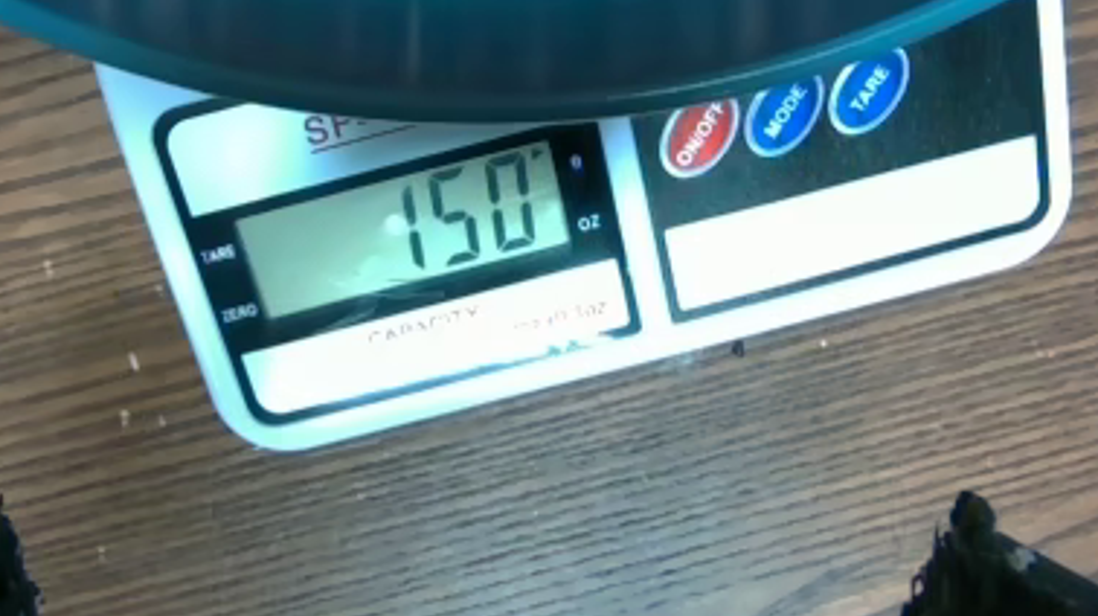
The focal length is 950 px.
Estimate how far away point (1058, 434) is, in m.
0.186
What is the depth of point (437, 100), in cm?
6.9
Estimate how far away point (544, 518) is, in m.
0.183
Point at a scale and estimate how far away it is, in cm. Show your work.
Location: (422, 268)
Opposite edges: (164, 262), (1069, 176)
Size in pixels = √((1069 - 164)² + (262 - 176)²) = 909 px
Actual size ≈ 15.3 cm
Depth = focal length × actual size / size in pixels = 950 × 15.3 / 909 = 16.0 cm
